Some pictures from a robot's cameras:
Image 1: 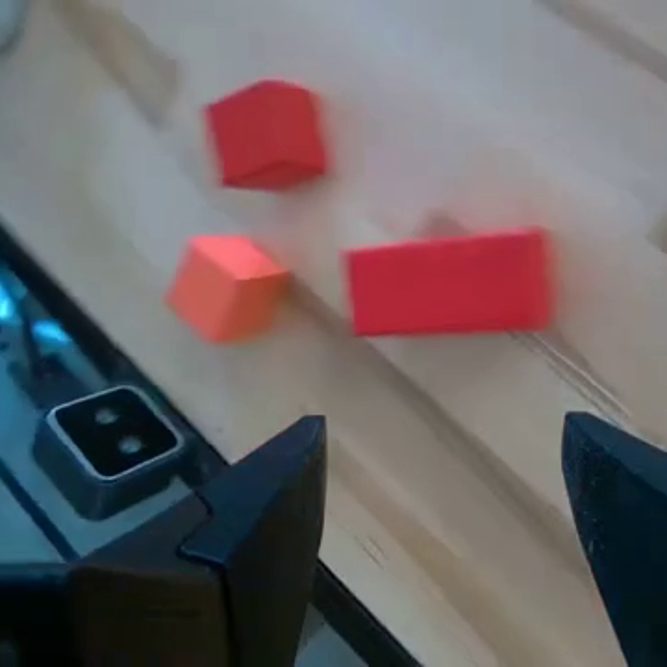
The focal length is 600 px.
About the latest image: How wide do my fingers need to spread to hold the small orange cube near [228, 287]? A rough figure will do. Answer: I'd put it at 4cm.
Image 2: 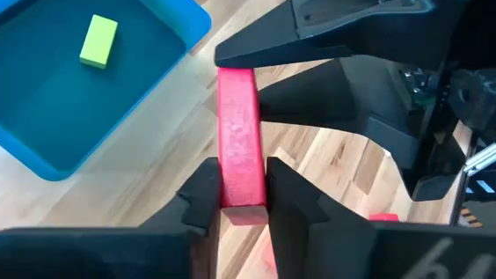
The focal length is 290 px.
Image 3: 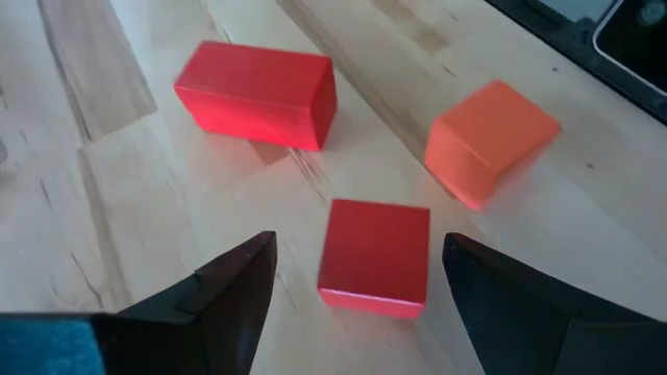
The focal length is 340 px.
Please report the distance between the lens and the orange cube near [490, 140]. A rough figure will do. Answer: The depth is 11cm.
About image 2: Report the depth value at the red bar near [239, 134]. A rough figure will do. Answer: Maybe 10cm.
